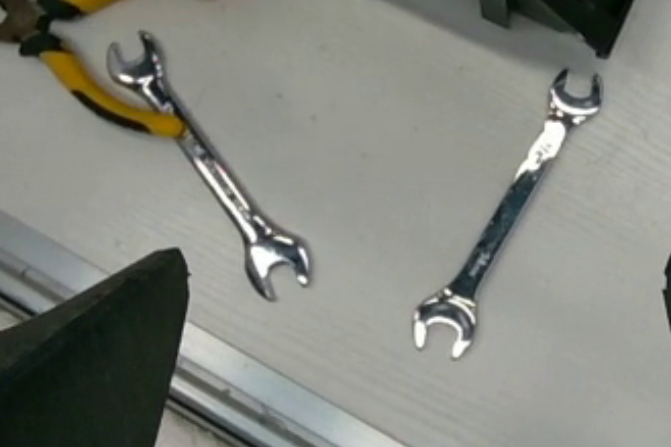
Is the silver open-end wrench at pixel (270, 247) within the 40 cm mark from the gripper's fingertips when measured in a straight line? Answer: Yes.
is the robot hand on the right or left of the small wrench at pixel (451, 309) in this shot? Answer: Left.
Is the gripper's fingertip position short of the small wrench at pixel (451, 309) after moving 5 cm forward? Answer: Yes.
